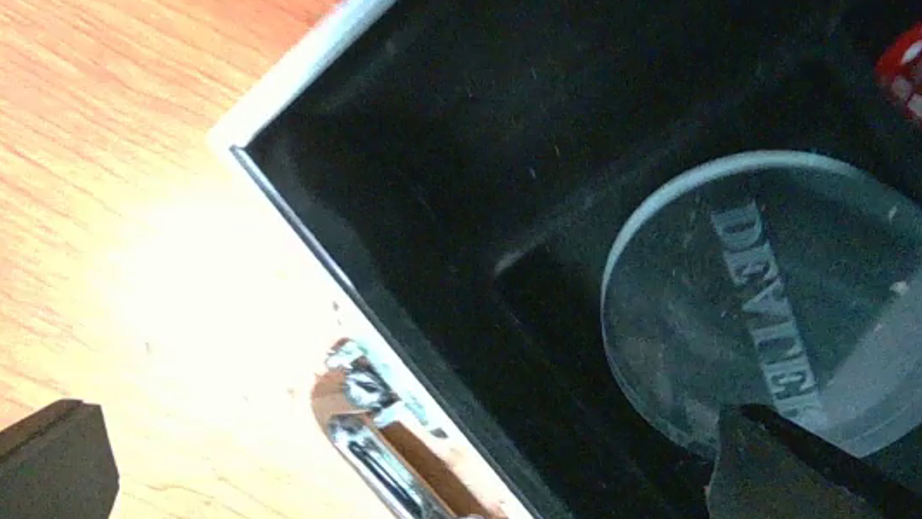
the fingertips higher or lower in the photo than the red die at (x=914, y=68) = lower
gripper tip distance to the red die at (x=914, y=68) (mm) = 99
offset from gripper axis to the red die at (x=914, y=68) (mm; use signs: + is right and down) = [81, -44]
